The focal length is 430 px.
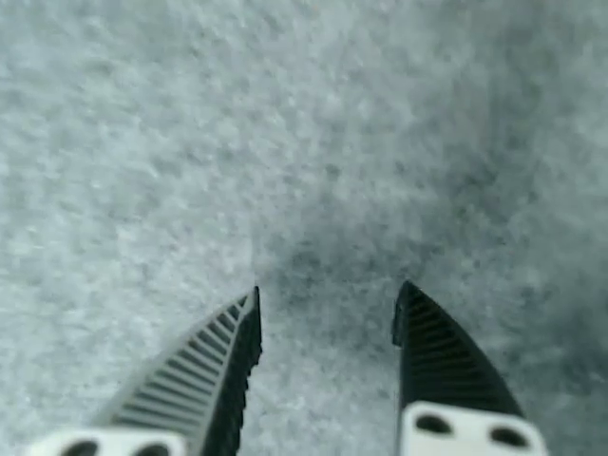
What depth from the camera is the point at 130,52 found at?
14.1cm

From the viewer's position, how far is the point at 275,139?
13.7 centimetres

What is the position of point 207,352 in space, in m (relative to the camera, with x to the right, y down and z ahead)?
(-0.020, 0.030, 0.097)

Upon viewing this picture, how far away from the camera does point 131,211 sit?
145mm

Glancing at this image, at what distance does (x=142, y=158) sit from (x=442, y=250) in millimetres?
100

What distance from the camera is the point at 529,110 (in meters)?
0.125

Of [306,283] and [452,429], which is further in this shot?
[306,283]

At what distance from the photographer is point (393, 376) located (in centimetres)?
13.7

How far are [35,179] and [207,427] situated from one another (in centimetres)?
11.3

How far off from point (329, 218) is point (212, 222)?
0.126 ft

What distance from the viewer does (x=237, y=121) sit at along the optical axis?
13.8cm

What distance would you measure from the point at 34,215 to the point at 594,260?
177mm

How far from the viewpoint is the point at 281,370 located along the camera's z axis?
0.143m

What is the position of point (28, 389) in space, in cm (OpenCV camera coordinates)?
(-9.5, 6.0, 15.5)

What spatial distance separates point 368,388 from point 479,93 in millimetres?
96

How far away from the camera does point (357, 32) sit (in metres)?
0.132

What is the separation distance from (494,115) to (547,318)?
6.2cm

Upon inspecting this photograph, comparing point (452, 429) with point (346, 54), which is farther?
point (346, 54)

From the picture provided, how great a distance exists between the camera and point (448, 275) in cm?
13.2

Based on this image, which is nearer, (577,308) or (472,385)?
(472,385)

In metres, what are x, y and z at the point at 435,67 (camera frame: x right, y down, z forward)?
(0.042, -0.045, 0.129)
